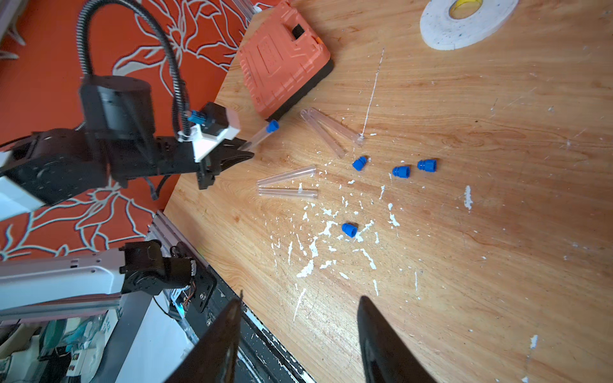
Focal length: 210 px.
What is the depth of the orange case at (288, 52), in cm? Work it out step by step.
Actual span ≈ 18.7 cm
Opposite edges: (248, 89), (313, 30)
Span in the image = √((313 - 248)² + (89 - 30)²) = 88 px
Distance = focal length · actual span / span in the image = 210 · 18.7 / 88 = 44.6 cm
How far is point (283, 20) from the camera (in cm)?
52.3
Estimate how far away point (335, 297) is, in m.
0.32
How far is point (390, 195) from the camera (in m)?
0.32
